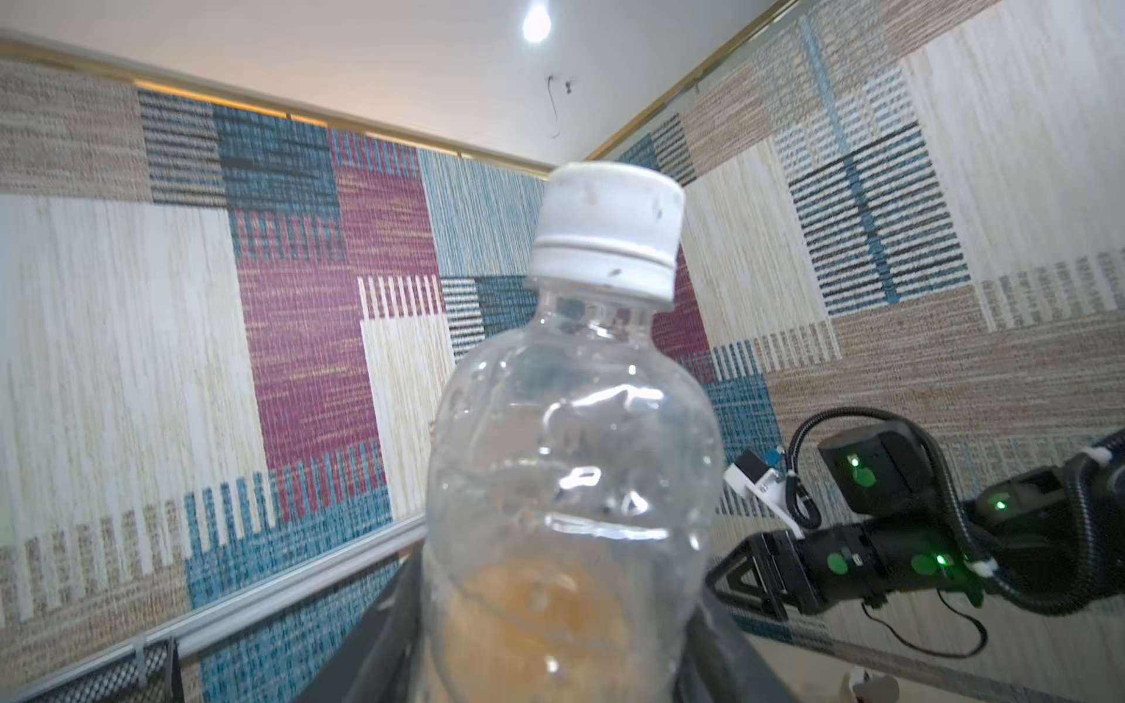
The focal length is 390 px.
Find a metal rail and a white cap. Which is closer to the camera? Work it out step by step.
Metal rail: pixel (201, 628), depth ~ 38.5 cm
White cap: pixel (611, 213), depth ~ 7.3 cm
Compare the depths: 7.3 < 38.5
Closer to the camera: white cap
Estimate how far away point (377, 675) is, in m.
0.065
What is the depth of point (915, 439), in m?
0.340
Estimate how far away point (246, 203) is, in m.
0.497
